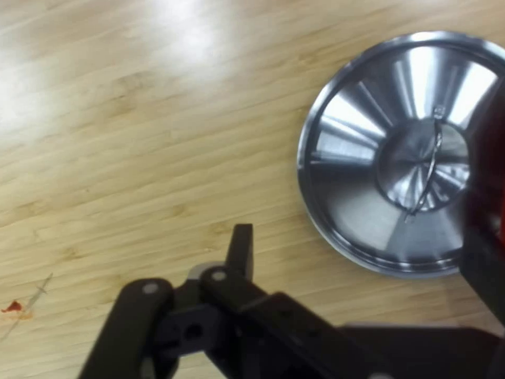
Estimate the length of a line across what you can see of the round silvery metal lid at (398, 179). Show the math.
True span ≈ 12.1 cm
Edges: (370, 268), (447, 32)
Span in the image = √((447 − 370)² + (268 − 32)²) = 248 px
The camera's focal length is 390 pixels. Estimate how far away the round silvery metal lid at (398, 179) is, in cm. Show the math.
Distance from the camera = focal length × true span / span in the image = 390 × 12.1 / 248 = 19.0 cm
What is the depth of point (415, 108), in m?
0.18
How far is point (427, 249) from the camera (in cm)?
20.5
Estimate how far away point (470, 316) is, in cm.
22.1
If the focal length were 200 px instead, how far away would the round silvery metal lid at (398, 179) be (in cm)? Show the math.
Distance from the camera = focal length × true span / span in the image = 200 × 12.1 / 248 = 9.8 cm
